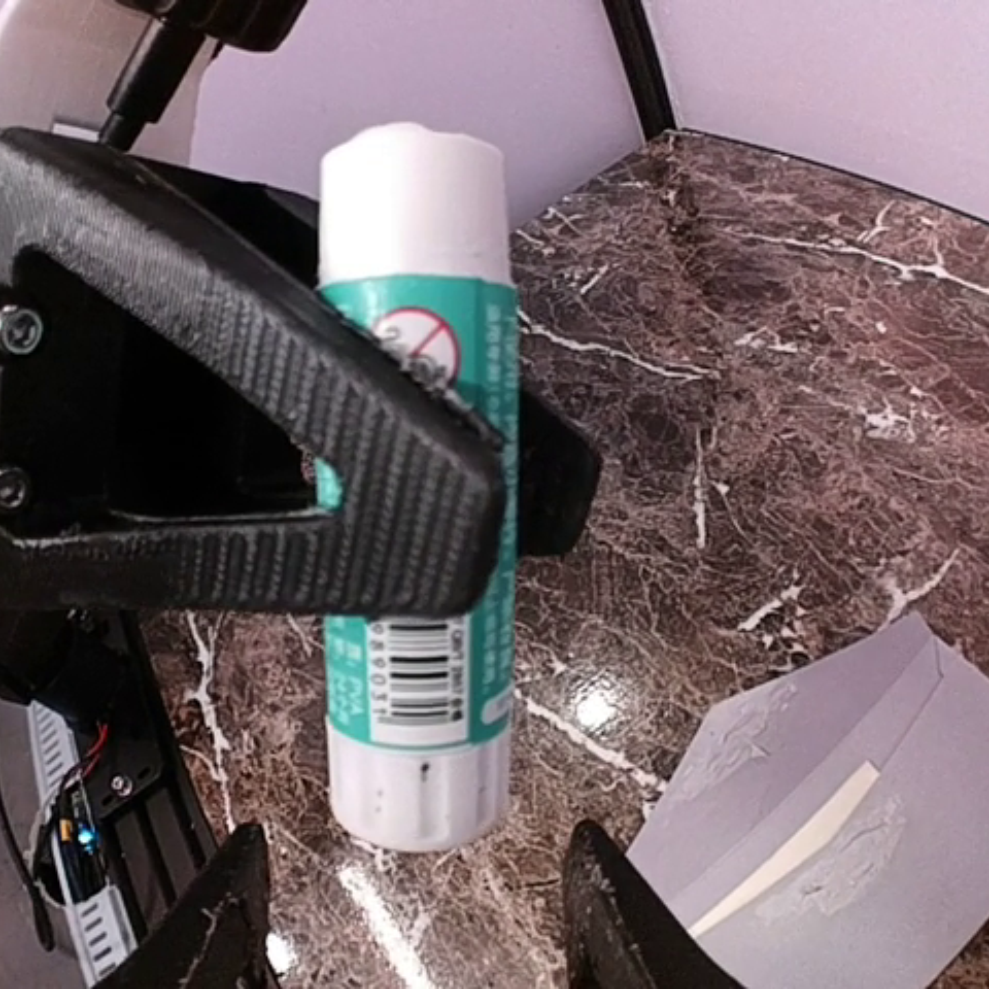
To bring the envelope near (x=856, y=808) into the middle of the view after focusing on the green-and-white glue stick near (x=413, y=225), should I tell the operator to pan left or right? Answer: right
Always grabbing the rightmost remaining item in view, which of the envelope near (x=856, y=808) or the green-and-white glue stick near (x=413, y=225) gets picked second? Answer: the green-and-white glue stick
